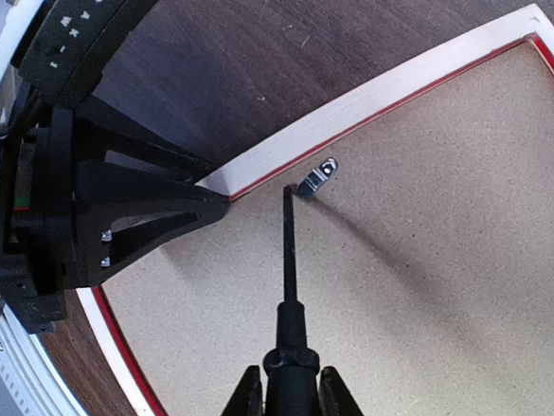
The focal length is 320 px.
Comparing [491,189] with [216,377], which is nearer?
[491,189]

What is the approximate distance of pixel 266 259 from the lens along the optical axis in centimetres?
15.9

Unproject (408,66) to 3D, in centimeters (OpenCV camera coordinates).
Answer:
(6.6, -7.1, 14.2)

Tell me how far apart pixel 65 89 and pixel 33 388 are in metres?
0.330

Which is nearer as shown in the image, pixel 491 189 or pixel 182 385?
pixel 491 189

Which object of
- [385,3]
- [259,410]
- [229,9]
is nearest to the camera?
[259,410]

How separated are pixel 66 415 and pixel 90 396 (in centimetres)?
5.9

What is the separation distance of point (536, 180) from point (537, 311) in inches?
2.65

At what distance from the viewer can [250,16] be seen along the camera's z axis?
0.581 ft

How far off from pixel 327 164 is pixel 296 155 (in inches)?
0.60

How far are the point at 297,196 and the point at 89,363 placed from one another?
0.209 metres

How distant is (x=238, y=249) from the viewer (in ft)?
0.534

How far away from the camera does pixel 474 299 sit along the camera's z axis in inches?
5.14

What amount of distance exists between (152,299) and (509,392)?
21.0 centimetres

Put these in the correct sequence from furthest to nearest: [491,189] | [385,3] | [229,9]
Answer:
[229,9] → [385,3] → [491,189]

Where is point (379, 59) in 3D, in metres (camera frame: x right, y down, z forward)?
(0.055, -0.081, 0.157)

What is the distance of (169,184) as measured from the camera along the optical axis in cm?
12.6

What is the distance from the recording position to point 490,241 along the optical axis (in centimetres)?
13.0

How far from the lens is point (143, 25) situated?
0.199 meters

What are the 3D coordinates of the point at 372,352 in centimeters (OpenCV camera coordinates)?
(4.7, 7.1, 14.2)

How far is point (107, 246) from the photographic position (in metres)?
0.121

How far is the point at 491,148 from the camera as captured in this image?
0.132m

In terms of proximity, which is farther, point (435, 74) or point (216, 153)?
point (216, 153)
